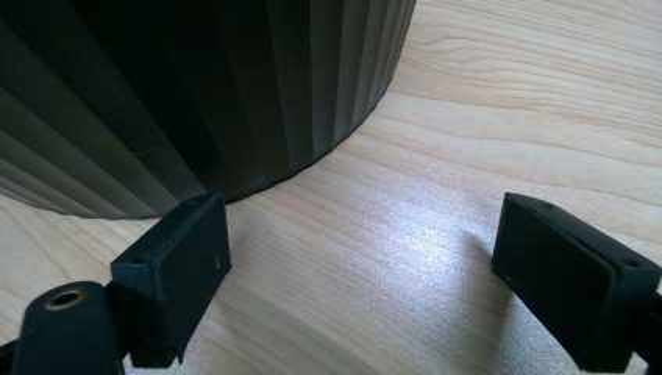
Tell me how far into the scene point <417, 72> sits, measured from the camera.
Depth: 13.8cm.

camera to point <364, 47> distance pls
Roughly 8.8cm.

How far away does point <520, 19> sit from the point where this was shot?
Depth: 15.5cm.

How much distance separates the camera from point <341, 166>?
About 11.7cm.

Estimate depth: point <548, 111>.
It's 12.8cm away.

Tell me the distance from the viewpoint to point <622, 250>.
Its depth is about 6.1cm.

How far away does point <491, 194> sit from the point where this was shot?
11.1cm.

